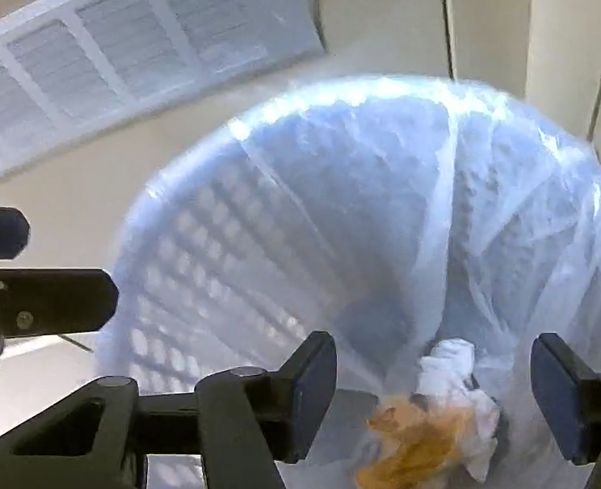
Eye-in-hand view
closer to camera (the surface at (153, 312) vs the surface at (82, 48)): surface at (82, 48)
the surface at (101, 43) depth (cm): 24.2
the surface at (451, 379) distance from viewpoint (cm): 40.3
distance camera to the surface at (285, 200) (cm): 32.3
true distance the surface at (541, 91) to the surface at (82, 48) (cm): 22.8
